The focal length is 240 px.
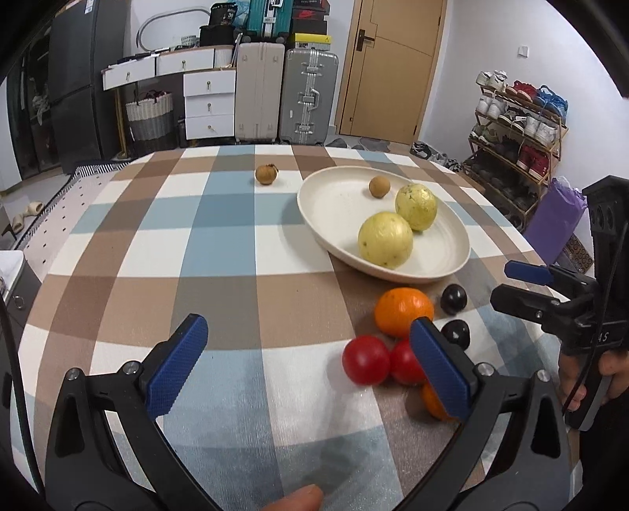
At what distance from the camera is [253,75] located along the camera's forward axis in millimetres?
1204

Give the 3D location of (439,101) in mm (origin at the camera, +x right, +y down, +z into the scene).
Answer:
(1295, -1420, 1801)

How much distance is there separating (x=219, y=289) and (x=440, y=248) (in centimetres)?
23.0

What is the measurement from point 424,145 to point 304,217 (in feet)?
7.545

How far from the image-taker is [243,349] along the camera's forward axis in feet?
0.473

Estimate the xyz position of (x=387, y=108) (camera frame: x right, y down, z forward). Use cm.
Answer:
(76.1, -131.1, 194.1)

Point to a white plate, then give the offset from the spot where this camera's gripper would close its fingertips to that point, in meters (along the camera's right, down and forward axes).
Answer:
[338,204], offset (0.036, -0.083, 0.149)

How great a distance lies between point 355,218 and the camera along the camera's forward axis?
26.4 cm

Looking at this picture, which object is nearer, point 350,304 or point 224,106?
point 350,304

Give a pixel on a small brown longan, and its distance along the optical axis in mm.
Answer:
(379, 187), 293 mm

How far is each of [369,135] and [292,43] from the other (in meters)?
1.205

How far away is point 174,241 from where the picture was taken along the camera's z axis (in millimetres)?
208

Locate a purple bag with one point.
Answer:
(558, 220)

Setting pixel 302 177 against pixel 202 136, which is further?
pixel 202 136

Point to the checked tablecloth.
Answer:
[236, 252]

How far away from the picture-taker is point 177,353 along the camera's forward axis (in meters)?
0.076

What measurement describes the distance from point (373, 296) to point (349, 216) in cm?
10.6

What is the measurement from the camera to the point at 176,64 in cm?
100.8

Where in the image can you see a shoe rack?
(513, 133)

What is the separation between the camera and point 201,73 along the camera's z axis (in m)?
1.108

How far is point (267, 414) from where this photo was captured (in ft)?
0.375

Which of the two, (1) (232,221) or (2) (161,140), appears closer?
(1) (232,221)
